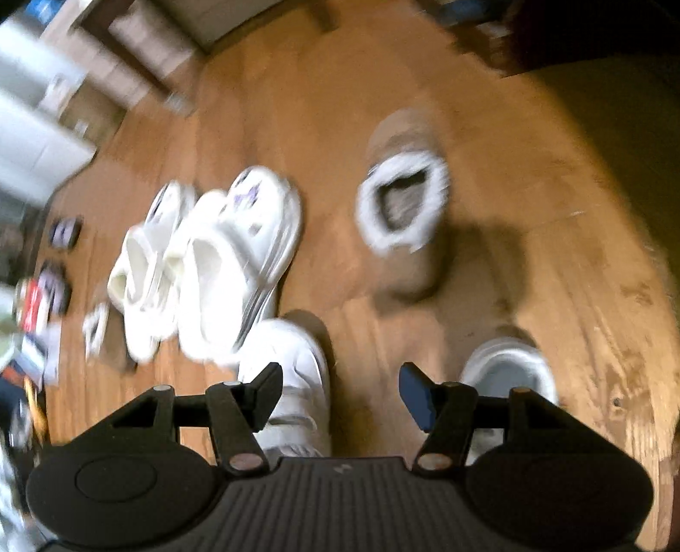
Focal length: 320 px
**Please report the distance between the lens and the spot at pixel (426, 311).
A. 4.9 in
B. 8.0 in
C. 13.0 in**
C. 13.0 in

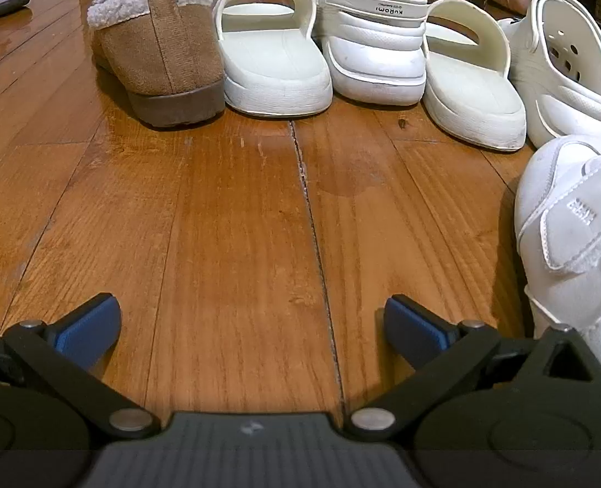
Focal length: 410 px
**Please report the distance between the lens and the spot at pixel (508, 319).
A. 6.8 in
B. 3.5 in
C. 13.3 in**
A. 6.8 in

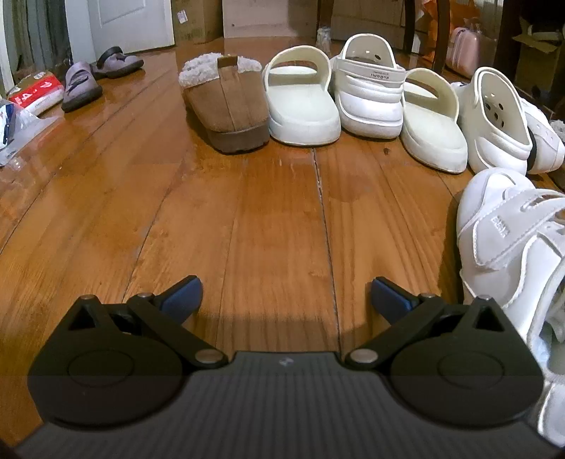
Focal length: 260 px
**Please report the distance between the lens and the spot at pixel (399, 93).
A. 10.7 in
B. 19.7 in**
A. 10.7 in

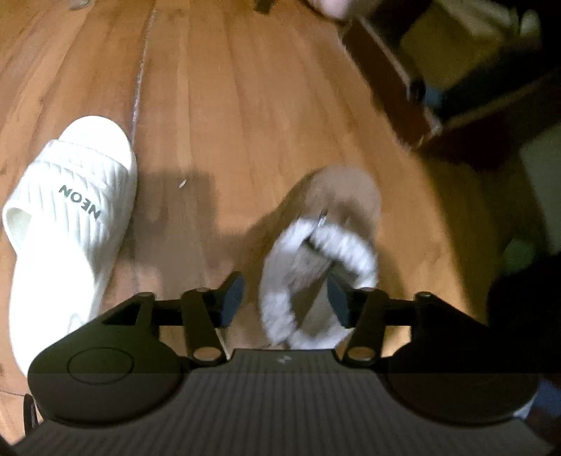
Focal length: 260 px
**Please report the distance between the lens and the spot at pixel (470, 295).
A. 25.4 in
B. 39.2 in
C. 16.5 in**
C. 16.5 in

